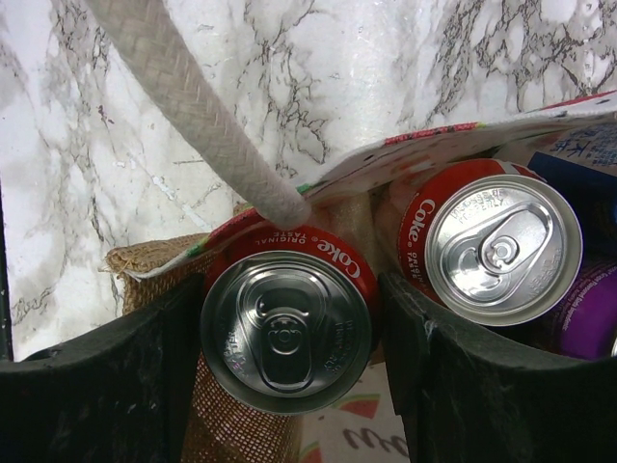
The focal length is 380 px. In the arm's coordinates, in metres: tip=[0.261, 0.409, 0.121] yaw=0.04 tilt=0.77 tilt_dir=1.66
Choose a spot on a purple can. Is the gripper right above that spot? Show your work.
Purple can: at (579, 328)
Where the gripper would land: (292, 279)
Error right in the picture ~ 0.105 m
Error up in the picture ~ -0.015 m
Picture right, in the arm's axes = (cos(yaw), sin(yaw)) = (cos(0.04), sin(0.04)) = (0.999, 0.040)
Picture up, in the arm's axes = (-sin(yaw), cos(yaw)) = (-0.040, 0.999)
Move = error right * picture right + error up * picture up = 0.105 * (0.999, 0.040) + (-0.015) * (-0.040, 0.999) = (0.105, -0.011) m
Goal = tip + move = (0.261, 0.409) + (0.105, -0.011) = (0.366, 0.398) m
Length of the move = sqrt(0.105**2 + (-0.011)**2) = 0.106 m
Lined up (within 0.02 m)? 0.106 >= 0.02, so no
